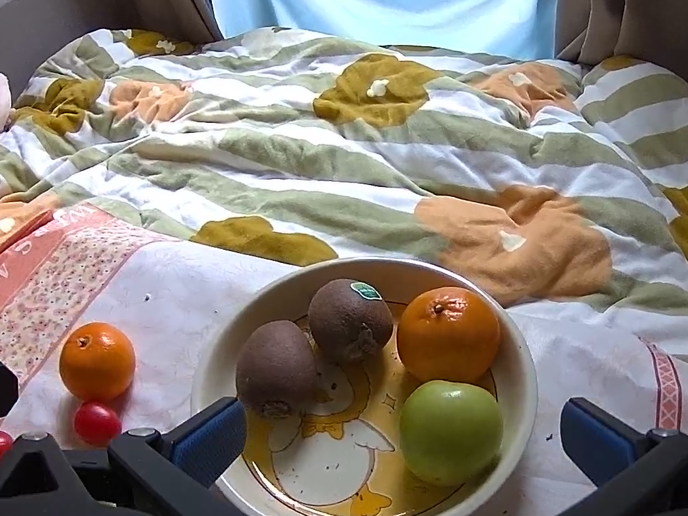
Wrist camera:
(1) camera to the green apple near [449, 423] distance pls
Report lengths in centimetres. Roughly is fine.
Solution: 23 cm.
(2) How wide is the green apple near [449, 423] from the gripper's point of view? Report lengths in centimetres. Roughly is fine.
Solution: roughly 5 cm
